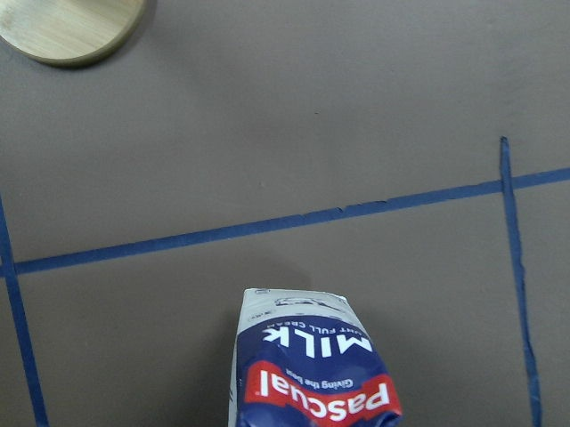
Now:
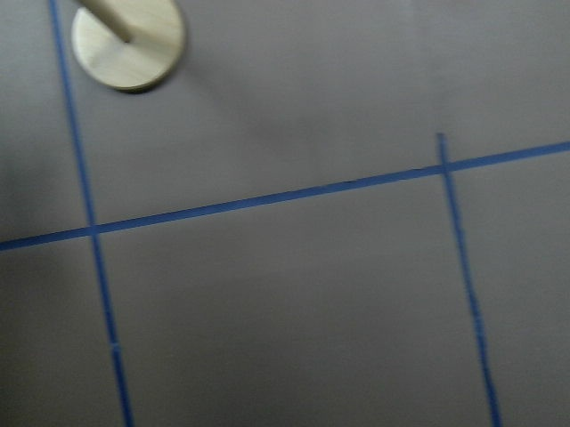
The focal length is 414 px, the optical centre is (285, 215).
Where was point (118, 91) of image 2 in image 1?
[45, 64]
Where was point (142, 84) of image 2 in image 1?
[81, 56]
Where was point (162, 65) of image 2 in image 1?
[112, 28]
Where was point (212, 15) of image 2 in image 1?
out of view
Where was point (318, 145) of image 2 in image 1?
[337, 150]
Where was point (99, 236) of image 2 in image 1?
[18, 278]
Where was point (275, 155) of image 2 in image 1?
[278, 163]
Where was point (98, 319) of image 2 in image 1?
[21, 397]
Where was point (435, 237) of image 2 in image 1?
[491, 278]
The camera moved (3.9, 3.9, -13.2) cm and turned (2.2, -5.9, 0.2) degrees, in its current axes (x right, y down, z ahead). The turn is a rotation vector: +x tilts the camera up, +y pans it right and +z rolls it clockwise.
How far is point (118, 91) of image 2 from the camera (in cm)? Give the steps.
Same point in image 1: (45, 64)
Lens distortion: small
Corrected for the turn = (45, 64) rotated by (-2.2, 5.9, -0.2) degrees = (101, 90)
Disparity in x = 101 - 118 = -17 px
Pixels from centre = 101 - 285 = -184 px
Depth = (focal length * move right - pixels from centre * move ahead) / disparity = (414 * 3.9 - (-184) * (-13.2)) / (-17) = (1614.6 - 2428.8) / (-17) = -814.2 / (-17) = 47.9 cm
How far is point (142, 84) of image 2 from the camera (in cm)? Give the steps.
Same point in image 1: (81, 56)
Lens distortion: small
Corrected for the turn = (81, 56) rotated by (-2.2, 5.9, -0.2) degrees = (133, 81)
Disparity in x = 133 - 142 = -9 px, too small to triangulate
Estimated depth ≈ 46.0 cm
